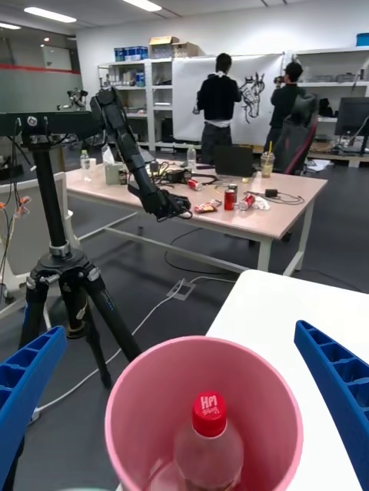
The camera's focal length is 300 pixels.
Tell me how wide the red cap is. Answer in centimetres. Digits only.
3.0
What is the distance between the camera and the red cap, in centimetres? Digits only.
26.0
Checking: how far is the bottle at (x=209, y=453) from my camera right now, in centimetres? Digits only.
26.8
